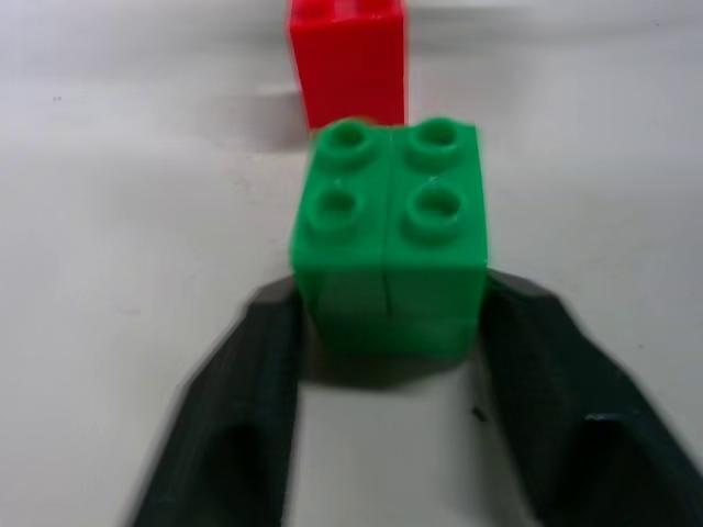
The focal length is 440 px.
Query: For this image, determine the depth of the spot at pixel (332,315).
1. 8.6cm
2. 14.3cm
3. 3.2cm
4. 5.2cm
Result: 1. 8.6cm
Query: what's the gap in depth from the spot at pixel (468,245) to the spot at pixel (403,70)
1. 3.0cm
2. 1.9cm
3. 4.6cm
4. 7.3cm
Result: 3. 4.6cm
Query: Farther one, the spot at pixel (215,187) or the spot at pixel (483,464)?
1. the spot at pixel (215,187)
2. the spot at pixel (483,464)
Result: 1. the spot at pixel (215,187)
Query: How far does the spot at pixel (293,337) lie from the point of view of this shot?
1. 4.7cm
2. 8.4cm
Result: 2. 8.4cm
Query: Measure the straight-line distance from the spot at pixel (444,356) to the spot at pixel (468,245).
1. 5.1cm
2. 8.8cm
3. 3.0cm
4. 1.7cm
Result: 3. 3.0cm
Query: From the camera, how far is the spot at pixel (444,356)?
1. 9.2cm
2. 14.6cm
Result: 1. 9.2cm
